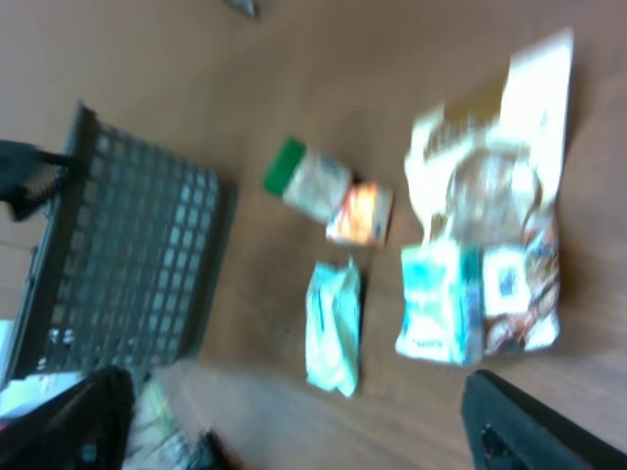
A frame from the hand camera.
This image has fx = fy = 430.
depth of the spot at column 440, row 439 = 12.7 inches
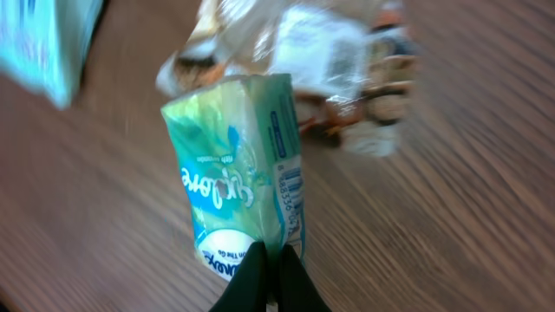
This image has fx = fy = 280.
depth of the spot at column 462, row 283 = 7.3 inches
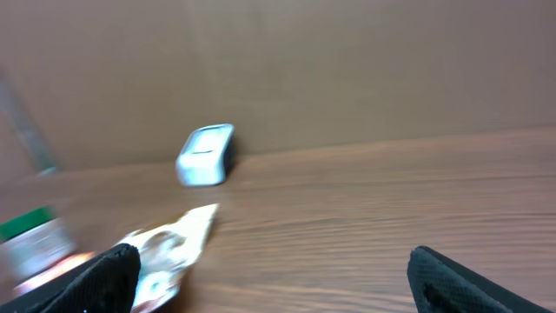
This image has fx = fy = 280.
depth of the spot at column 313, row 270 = 12.8 inches
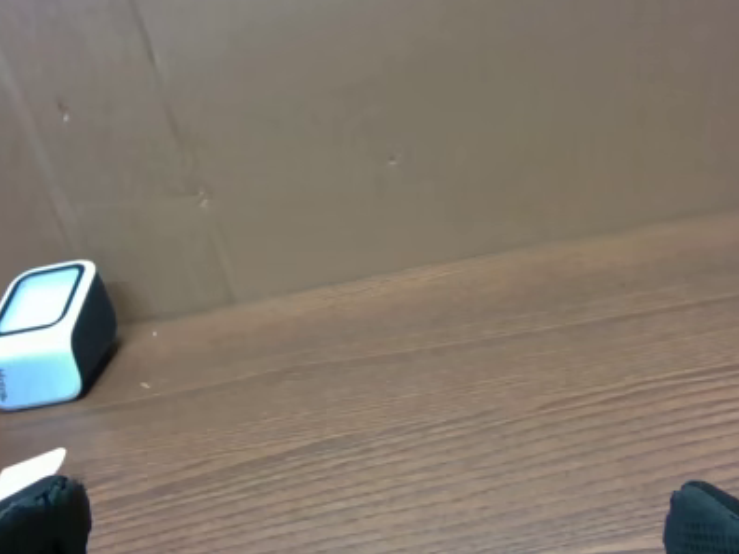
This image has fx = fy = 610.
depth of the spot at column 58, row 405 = 20.8 inches
